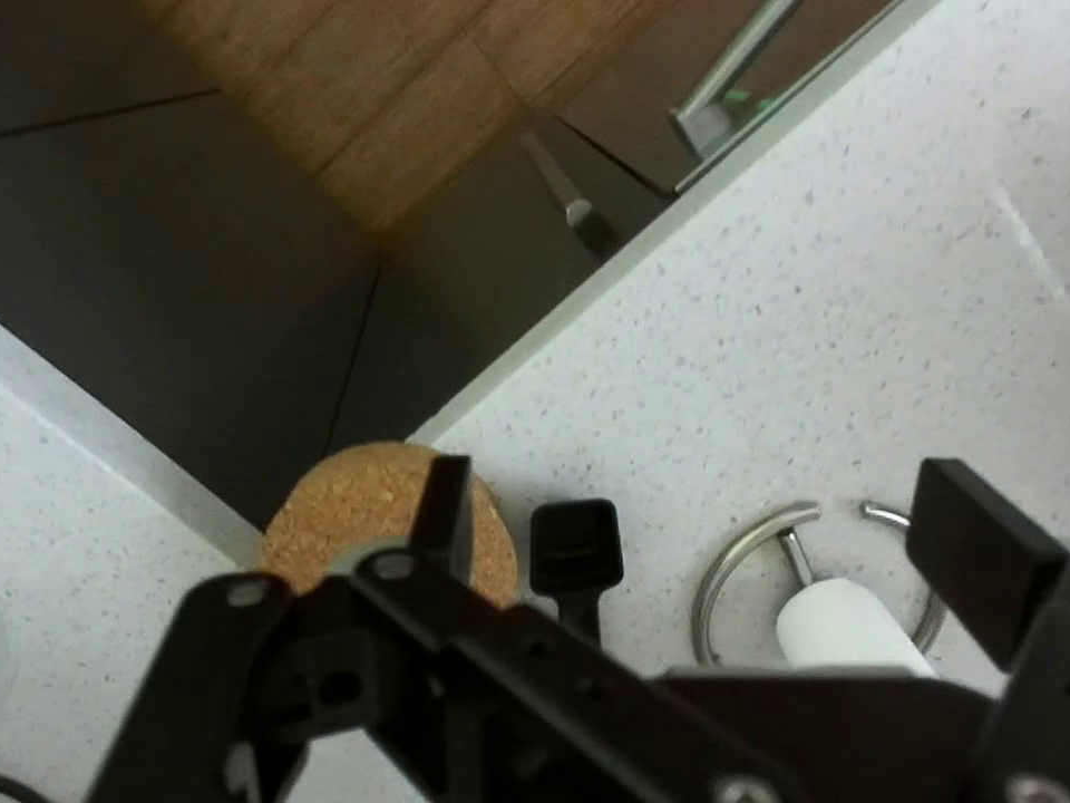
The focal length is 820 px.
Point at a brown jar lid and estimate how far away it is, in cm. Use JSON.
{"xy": [344, 495], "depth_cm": 34.6}
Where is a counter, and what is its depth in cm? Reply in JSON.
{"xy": [796, 313], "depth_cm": 36.7}
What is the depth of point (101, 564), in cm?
38.4
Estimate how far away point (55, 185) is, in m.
0.54
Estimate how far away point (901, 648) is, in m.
0.37
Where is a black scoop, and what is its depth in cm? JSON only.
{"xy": [577, 545], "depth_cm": 39.7}
